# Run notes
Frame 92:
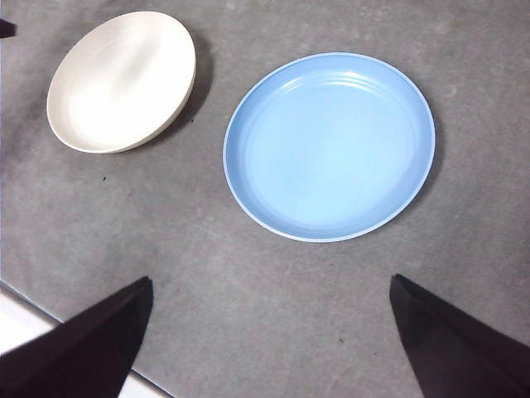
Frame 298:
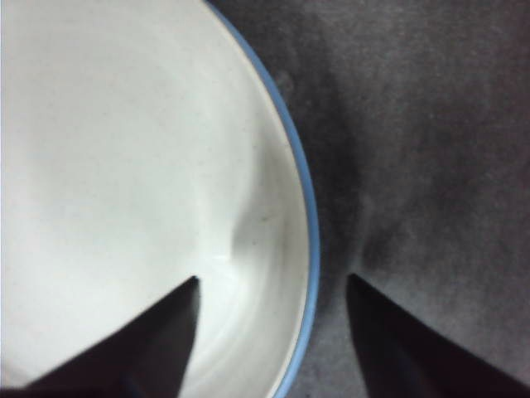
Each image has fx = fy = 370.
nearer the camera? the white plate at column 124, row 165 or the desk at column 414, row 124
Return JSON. {"answer": "desk"}
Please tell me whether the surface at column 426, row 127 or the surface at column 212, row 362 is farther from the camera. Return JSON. {"answer": "surface at column 212, row 362"}
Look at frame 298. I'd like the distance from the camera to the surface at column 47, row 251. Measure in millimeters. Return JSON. {"answer_mm": 171}
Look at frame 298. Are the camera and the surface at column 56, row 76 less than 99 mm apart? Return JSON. {"answer": false}
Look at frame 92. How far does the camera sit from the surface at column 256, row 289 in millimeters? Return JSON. {"answer_mm": 348}
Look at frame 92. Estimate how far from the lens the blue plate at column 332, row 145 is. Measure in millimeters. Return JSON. {"answer_mm": 377}
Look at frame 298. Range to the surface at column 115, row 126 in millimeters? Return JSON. {"answer_mm": 155}
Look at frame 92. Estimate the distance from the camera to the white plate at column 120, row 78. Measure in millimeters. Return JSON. {"answer_mm": 480}
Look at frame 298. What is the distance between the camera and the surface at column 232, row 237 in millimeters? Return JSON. {"answer_mm": 146}
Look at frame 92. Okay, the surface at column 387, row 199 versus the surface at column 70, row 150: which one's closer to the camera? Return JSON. {"answer": "surface at column 387, row 199"}
